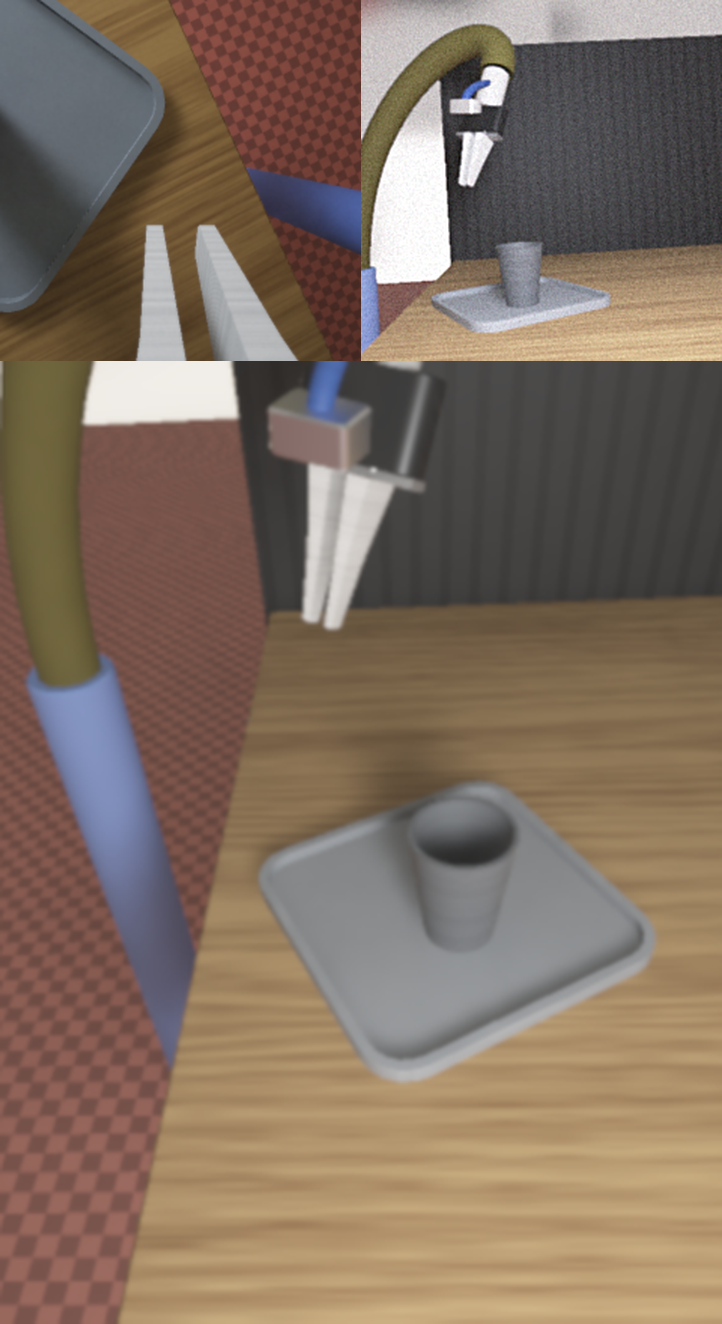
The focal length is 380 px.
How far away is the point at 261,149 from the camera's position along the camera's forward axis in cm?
116.9

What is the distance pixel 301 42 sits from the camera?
115.9cm

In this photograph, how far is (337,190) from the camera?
62.5 cm

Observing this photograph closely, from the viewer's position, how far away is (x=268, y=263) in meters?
0.347
